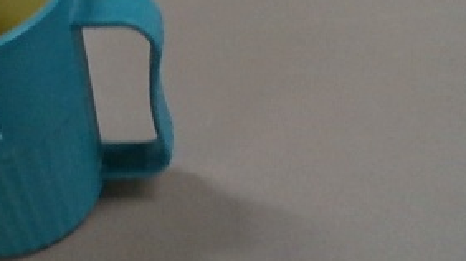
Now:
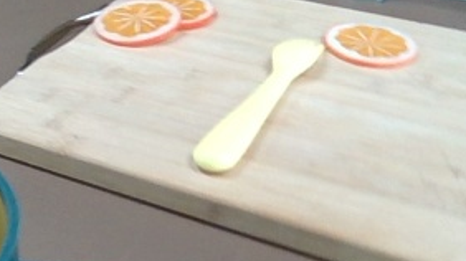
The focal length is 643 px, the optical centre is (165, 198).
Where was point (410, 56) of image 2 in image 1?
out of view
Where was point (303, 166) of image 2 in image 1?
out of view
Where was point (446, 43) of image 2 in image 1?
out of view
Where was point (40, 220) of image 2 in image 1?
out of view
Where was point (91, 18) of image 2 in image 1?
out of view
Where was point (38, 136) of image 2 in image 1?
out of view
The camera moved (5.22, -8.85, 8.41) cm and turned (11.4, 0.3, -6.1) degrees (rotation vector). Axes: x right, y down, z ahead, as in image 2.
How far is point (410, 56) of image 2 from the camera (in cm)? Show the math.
Same point in image 1: out of view, so can't triangulate
Depth ≈ 40.2 cm
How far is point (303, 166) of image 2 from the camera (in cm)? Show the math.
Same point in image 1: out of view, so can't triangulate
Depth ≈ 32.1 cm
